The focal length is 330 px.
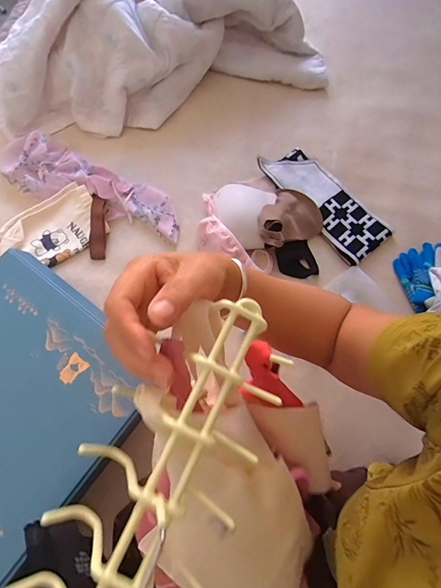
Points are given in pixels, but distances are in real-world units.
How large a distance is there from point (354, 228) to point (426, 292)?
0.18m

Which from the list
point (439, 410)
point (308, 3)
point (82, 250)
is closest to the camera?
point (439, 410)

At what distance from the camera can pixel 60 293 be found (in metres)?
0.52

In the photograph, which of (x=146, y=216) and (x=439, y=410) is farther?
(x=146, y=216)

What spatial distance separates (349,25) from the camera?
35.39 inches

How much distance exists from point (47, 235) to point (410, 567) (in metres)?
0.71

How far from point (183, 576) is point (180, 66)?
0.89m

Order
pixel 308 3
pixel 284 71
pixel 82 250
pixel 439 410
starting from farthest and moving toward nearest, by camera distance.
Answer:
pixel 308 3
pixel 284 71
pixel 82 250
pixel 439 410

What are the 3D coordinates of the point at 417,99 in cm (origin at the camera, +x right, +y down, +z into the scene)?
(47.8, -47.4, 79.8)

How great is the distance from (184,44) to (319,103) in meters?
0.37

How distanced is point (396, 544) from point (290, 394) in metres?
0.15

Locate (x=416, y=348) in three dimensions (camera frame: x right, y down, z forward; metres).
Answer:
(0.144, 0.039, 0.253)

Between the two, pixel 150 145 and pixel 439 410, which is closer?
pixel 439 410

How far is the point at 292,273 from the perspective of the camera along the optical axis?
686mm

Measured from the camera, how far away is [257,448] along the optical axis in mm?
313

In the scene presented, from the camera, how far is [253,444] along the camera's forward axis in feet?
1.02

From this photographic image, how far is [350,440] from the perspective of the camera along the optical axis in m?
0.74

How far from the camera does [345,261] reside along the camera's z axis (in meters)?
0.69

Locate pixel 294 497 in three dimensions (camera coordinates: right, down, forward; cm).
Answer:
(7.0, 19.3, 33.4)

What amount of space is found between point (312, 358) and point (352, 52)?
95.8 centimetres

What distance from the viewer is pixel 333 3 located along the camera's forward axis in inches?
35.55

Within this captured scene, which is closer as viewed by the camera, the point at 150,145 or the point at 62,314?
the point at 62,314

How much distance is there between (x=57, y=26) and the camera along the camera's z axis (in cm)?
66.8
